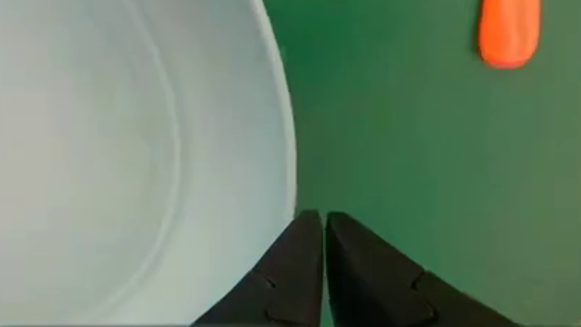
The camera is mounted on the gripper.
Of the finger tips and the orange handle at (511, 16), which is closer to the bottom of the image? the finger tips
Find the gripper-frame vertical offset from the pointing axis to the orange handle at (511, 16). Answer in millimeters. 45 mm up
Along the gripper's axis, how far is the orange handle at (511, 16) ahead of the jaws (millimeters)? 48 mm
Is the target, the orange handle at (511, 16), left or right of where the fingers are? right
